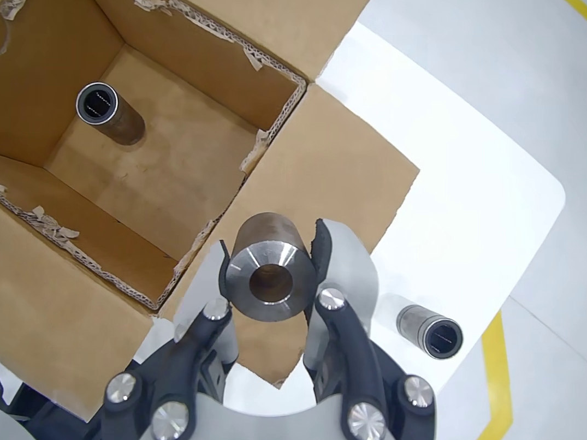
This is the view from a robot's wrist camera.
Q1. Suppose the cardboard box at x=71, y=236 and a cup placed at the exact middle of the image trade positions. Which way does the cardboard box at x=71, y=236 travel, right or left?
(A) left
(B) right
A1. (B) right

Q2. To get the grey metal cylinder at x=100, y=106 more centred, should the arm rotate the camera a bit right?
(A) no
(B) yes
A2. (A) no

